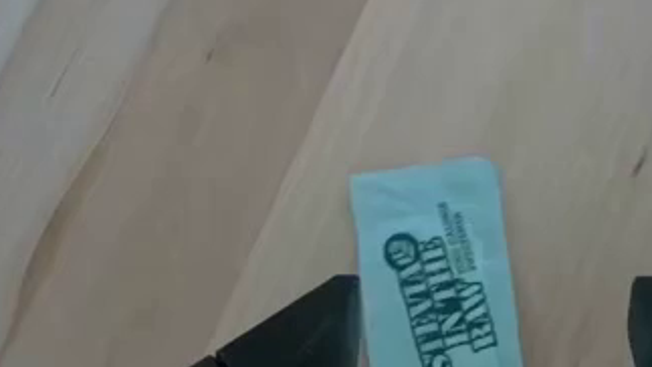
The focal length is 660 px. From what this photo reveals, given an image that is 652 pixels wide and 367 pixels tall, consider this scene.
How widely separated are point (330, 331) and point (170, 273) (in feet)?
0.296

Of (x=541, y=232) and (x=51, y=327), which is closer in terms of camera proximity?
(x=541, y=232)

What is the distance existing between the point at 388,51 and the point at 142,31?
0.214 feet

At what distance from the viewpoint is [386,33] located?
162mm

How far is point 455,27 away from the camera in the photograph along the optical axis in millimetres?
158

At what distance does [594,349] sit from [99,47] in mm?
145

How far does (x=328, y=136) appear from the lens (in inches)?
6.36

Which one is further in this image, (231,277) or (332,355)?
(231,277)

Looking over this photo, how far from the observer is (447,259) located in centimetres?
15.0

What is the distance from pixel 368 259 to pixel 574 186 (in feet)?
0.168

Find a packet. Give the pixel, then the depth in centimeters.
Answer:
(437, 297), 15.0 centimeters

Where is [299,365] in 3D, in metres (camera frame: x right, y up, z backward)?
(-0.003, -0.021, -0.074)

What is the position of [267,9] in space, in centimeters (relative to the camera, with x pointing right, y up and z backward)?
(-1.4, 4.4, -17.0)

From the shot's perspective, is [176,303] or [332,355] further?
[176,303]

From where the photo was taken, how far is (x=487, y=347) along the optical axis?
0.145 metres

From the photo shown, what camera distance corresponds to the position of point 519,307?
0.145 m

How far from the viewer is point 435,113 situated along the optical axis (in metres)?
0.156

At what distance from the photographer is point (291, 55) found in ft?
0.547
